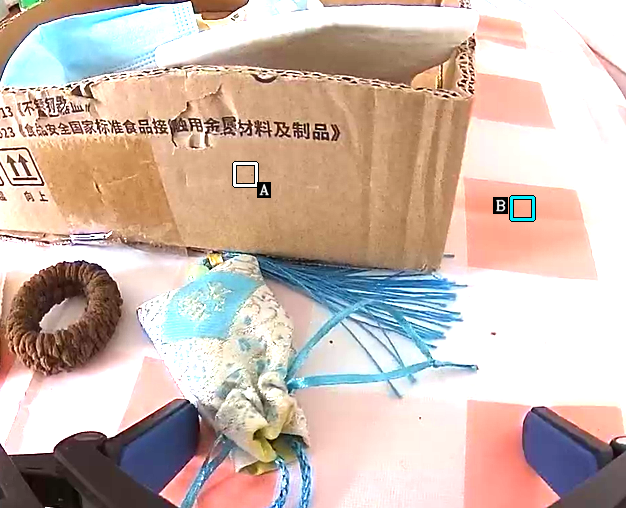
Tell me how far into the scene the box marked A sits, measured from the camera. 6.3 inches
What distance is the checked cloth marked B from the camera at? 8.2 inches
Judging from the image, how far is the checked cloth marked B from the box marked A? 4.9 inches
